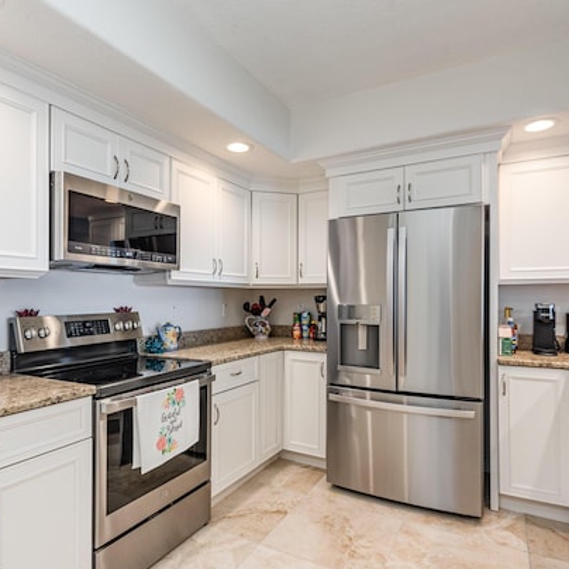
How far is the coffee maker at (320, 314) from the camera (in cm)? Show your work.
Endpoints: (320, 294), (320, 340)
Physical span ≈ 37.9 cm
Span in the image = 340 - 294 = 46 px
Focal length ≈ 430 px
Depth = focal length · physical span / span in the image = 430 · 37.9 / 46 = 354.3 cm
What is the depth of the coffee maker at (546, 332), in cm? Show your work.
Endpoints: (546, 303), (544, 354)
Physical span ≈ 31.3 cm
Span in the image = √((546 - 544)² + (354 - 303)²) = 51 px
Depth = focal length · physical span / span in the image = 430 · 31.3 / 51 = 263.9 cm
